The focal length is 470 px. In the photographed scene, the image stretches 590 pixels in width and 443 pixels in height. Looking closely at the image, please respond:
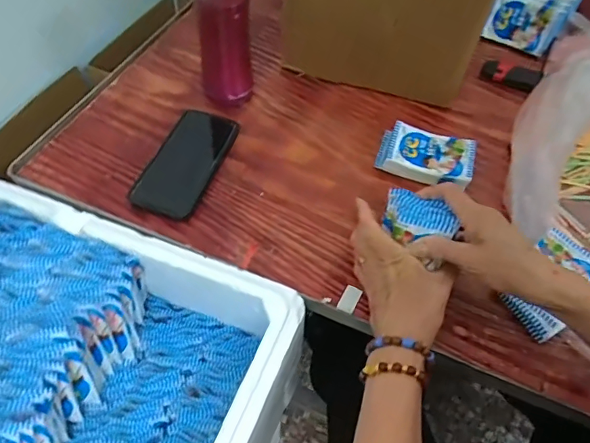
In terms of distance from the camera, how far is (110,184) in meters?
0.57

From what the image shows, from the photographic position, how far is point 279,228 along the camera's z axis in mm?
545

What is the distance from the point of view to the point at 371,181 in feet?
1.95

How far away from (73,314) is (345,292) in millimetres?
284

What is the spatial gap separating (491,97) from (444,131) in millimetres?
104

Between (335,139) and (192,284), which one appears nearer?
(192,284)

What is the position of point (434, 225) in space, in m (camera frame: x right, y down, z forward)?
(0.132, 0.003, 0.444)

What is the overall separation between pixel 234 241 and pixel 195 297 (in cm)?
7.8

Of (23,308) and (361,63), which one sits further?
(361,63)

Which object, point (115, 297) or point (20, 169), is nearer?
point (115, 297)

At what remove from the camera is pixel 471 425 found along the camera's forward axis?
3.382 feet

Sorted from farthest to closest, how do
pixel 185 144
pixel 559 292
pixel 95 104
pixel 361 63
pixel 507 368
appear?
pixel 361 63, pixel 95 104, pixel 185 144, pixel 507 368, pixel 559 292

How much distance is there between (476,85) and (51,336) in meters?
0.65

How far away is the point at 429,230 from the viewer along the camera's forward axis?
44.4cm

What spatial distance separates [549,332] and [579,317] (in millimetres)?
86

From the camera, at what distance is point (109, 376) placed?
1.743ft

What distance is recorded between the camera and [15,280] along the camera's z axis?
0.51 m

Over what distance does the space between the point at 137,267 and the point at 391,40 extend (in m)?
0.45

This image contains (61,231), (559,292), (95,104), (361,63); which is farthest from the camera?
(361,63)

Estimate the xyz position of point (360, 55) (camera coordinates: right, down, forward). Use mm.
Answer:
(100, -254, 720)

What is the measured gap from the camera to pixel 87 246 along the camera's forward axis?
51.2 centimetres

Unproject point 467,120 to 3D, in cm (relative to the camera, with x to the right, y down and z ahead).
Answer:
(24.3, -14.1, 66.0)

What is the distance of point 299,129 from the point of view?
64.3cm
